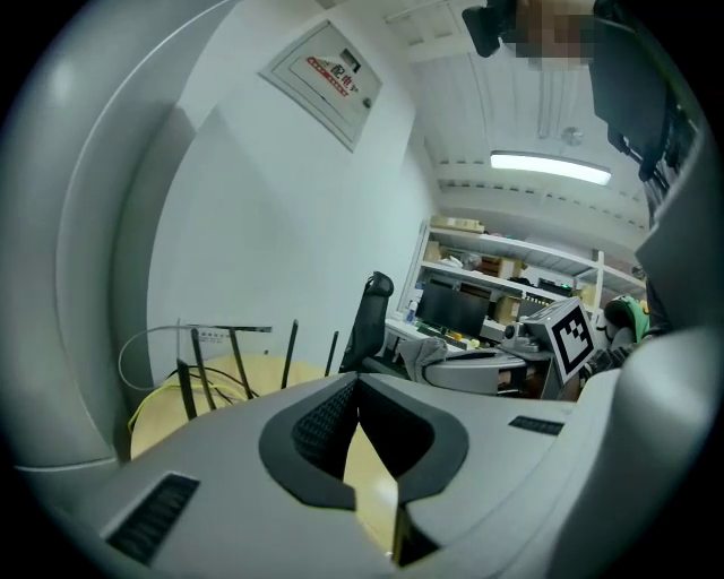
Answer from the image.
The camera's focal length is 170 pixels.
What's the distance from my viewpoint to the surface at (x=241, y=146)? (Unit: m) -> ~0.339 m.
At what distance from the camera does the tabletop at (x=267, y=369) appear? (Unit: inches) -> ~18.3 in.
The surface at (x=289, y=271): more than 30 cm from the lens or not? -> Yes.
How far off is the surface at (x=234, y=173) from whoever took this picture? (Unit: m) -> ~0.358 m.
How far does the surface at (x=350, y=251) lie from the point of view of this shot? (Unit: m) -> ~0.806 m.
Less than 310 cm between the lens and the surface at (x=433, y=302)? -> Yes.
